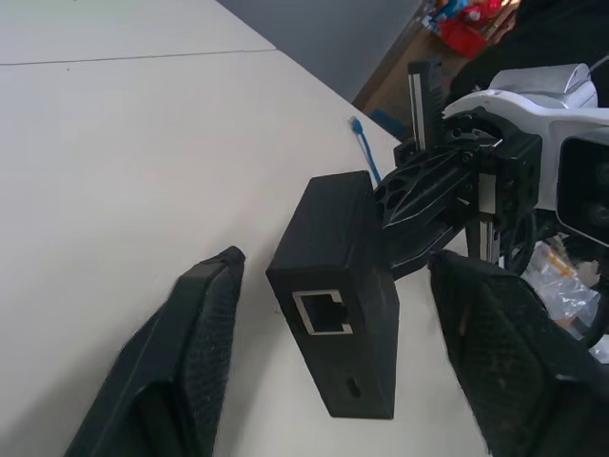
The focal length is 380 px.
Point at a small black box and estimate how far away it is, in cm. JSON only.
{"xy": [328, 273], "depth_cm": 8.4}
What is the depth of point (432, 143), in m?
0.156
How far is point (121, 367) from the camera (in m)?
0.061
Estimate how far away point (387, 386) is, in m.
0.108
